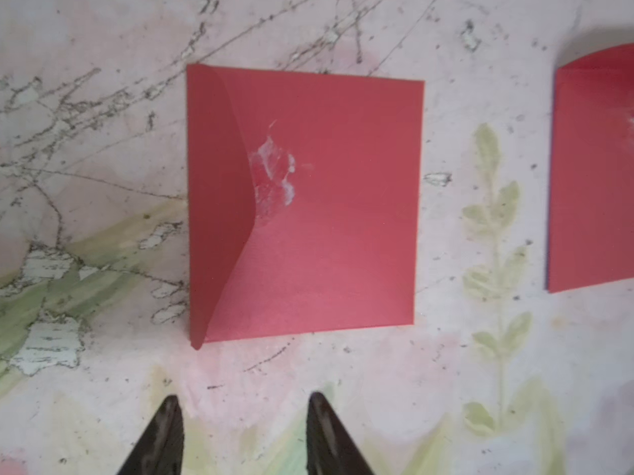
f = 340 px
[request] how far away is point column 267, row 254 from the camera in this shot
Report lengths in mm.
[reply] Approx. 150 mm.
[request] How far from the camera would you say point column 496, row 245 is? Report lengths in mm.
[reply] Approx. 200 mm.
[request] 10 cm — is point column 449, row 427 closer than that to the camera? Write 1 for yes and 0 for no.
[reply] 0
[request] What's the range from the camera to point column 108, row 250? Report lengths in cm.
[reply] Approx. 12.3 cm.
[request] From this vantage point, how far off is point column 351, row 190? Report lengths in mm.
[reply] Approx. 163 mm.
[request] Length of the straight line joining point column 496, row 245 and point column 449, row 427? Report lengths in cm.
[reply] Approx. 9.4 cm.
